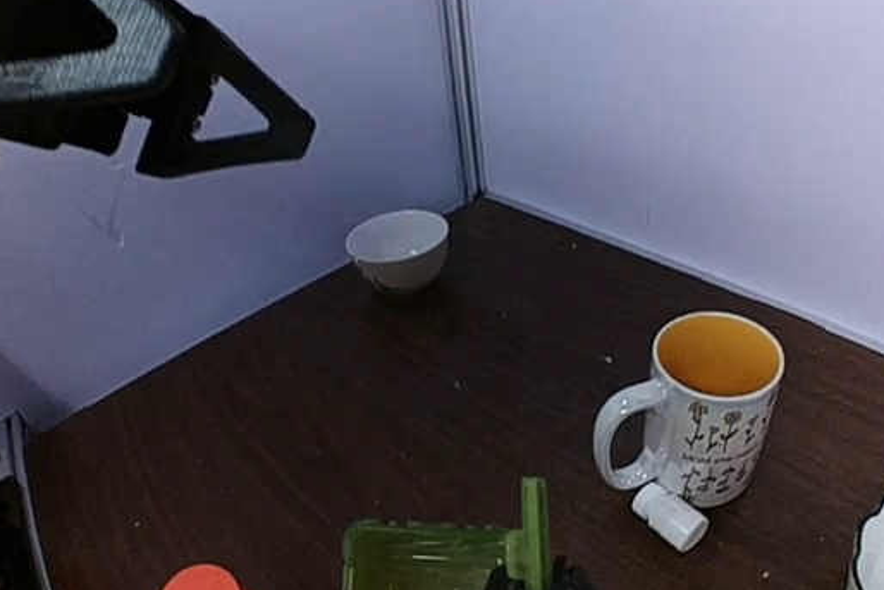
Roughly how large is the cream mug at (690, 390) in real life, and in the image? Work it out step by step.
Real size ~ 12.8 cm
Endpoints: (665, 487), (712, 311)
Size in the image = sqrt((712 - 665)**2 + (487 - 311)**2) = 182 px
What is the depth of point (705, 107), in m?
0.584
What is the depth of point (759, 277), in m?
0.622
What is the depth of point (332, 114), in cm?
69.6
